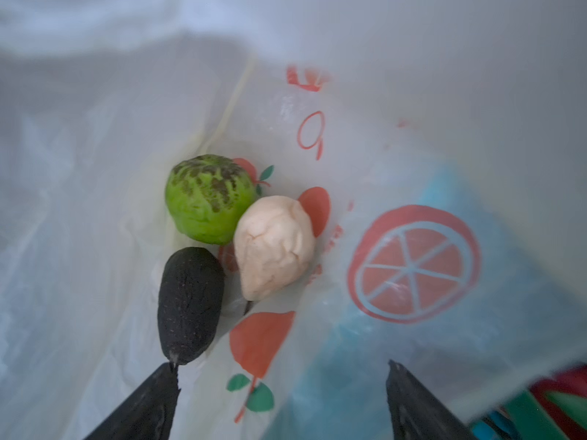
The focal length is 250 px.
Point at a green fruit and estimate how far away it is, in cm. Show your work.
Pixel: (211, 193)
Endpoints: (184, 233), (229, 159)
Size in the image = sqrt((229 - 184)**2 + (233 - 159)**2) = 87 px
Real size ~ 6.9 cm
Depth = focal length * real size / size in the image = 250 * 6.9 / 87 = 19.8 cm
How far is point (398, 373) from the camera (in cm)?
8.6
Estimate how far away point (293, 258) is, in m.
0.177
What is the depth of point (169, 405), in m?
0.087
